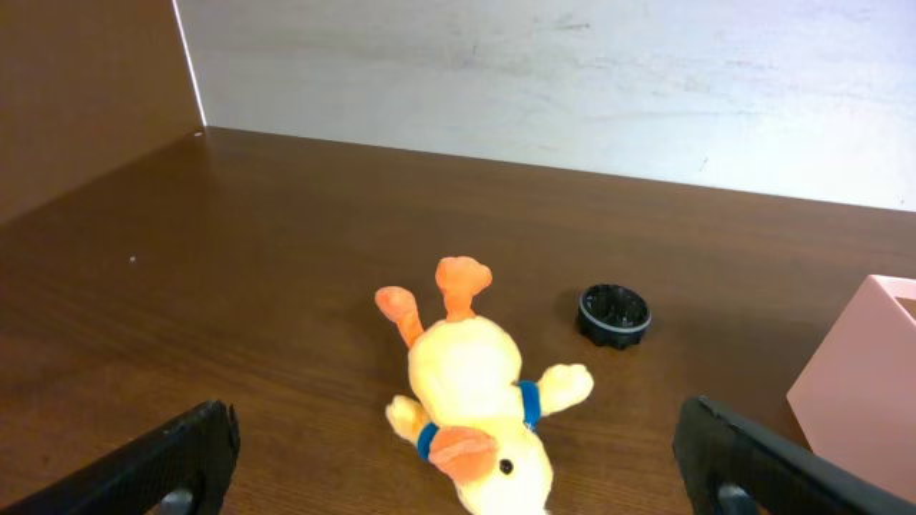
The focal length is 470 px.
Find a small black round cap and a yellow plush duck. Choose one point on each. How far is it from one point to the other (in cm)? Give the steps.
Small black round cap: pixel (616, 315), depth ≈ 35.4 cm
Yellow plush duck: pixel (468, 427), depth ≈ 22.9 cm
Difference in the image plane ≈ 12.1 cm
Depth difference = 35.4 − 22.9 = 12.5 cm
Distance = √(difference in the image plane² + depth difference²) = √(12.1² + 12.5²) = 17.4 cm
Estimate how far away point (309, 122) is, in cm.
66.3
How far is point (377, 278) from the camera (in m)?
0.41
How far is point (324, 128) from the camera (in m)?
0.66
